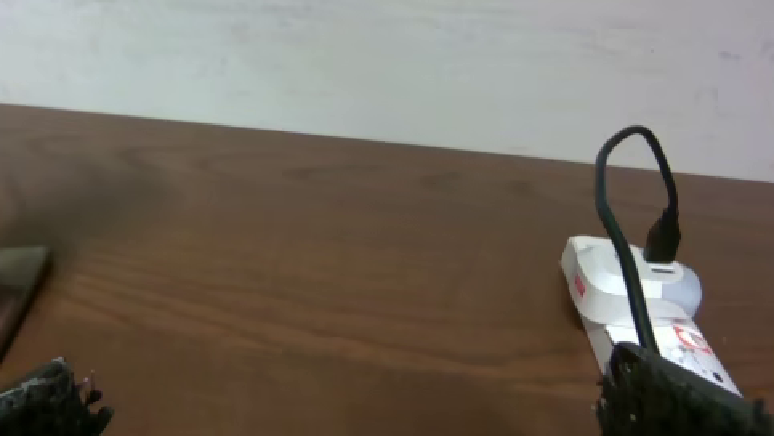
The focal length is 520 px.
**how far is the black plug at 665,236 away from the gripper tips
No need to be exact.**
315 mm

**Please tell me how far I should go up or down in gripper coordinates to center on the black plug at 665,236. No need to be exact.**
down 78 mm

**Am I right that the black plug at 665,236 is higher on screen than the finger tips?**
yes

